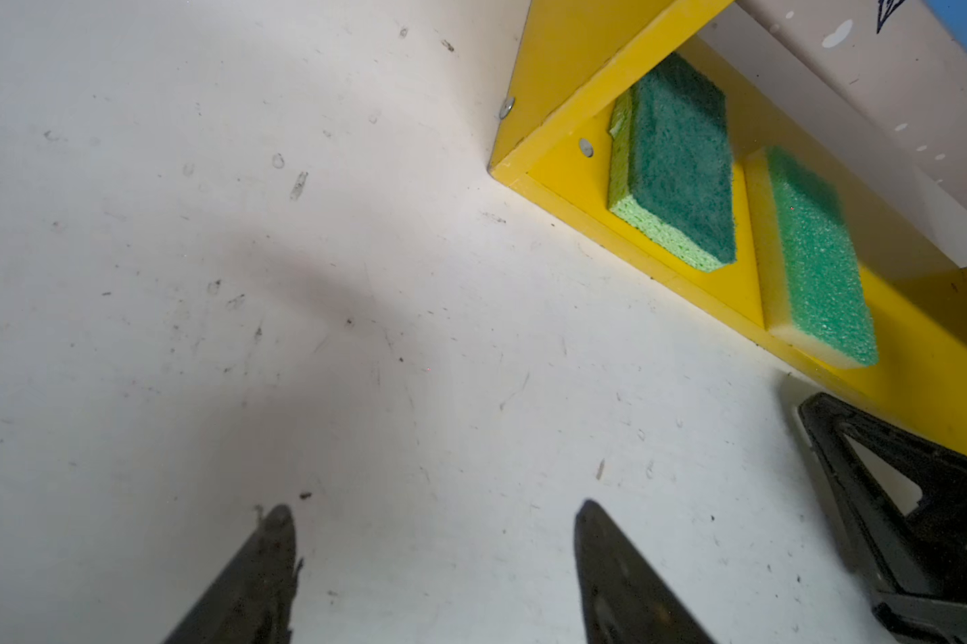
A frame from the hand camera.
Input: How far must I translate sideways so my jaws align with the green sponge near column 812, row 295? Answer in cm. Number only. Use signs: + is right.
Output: 20.6
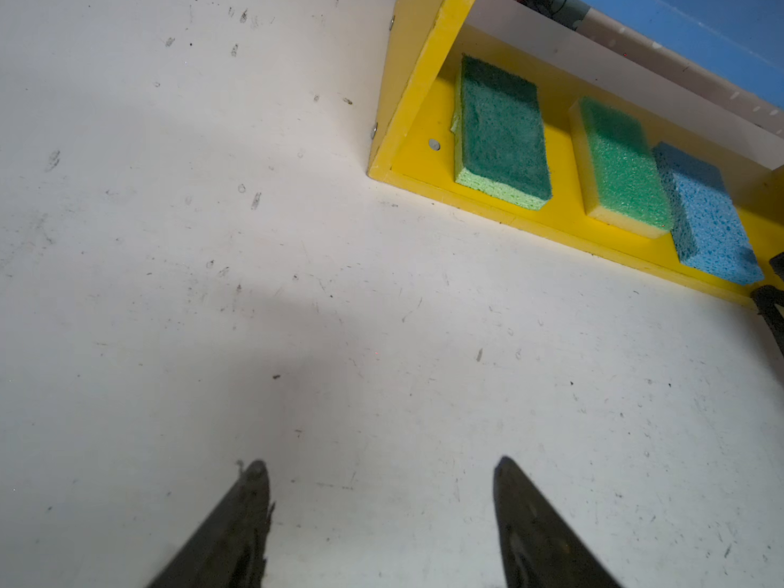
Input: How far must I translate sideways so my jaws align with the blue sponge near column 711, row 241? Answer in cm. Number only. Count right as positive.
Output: 28.0
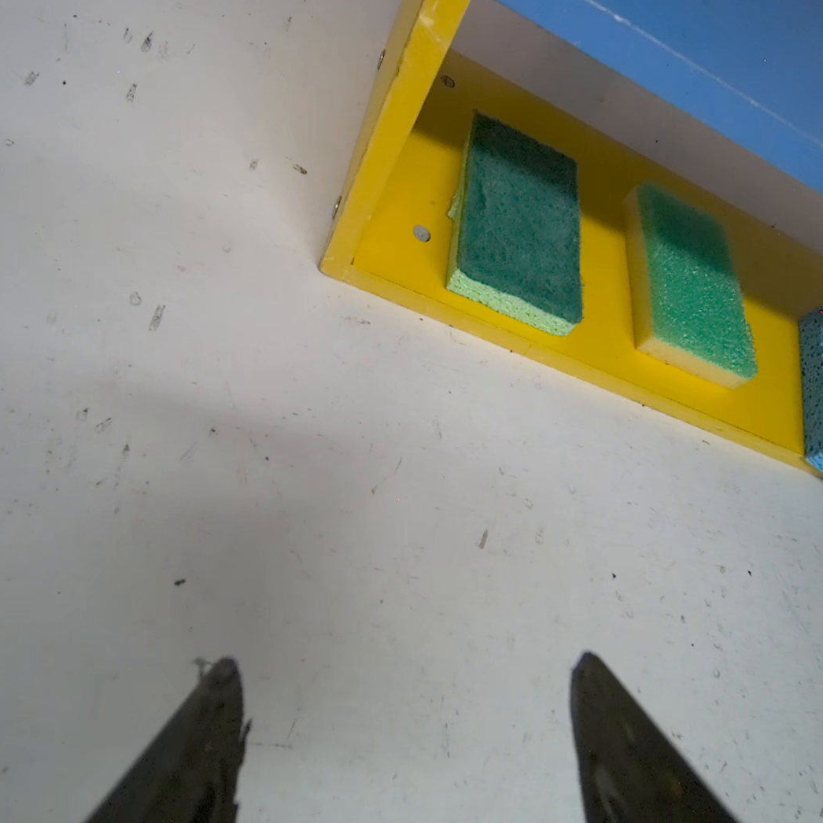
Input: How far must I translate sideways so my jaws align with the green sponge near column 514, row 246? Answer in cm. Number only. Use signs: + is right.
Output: 5.5
